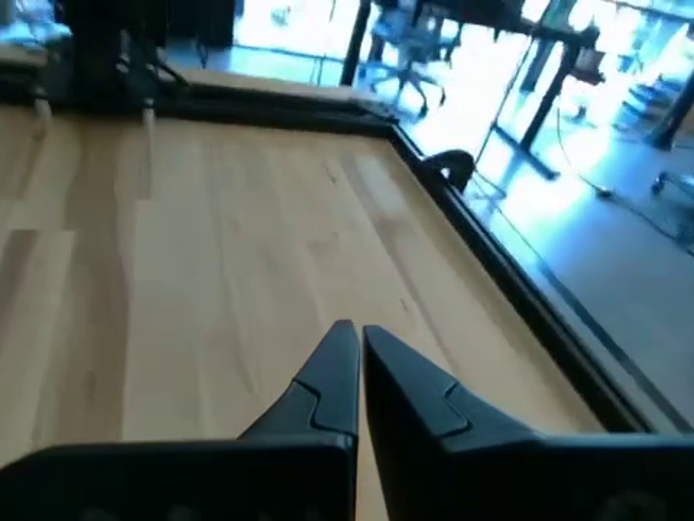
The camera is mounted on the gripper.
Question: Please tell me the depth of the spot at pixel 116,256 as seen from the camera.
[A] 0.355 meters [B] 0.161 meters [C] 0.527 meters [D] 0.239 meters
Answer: A

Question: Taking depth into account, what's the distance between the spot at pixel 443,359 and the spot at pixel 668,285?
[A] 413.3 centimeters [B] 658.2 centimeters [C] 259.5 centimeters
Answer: C

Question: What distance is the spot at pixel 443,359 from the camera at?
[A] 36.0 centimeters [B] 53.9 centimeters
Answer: A

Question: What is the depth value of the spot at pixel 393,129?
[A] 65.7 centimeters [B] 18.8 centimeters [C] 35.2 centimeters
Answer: A

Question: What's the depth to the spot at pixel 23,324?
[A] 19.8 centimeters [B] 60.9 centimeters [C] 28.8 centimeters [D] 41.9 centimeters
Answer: C

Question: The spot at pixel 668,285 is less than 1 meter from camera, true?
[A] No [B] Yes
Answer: A

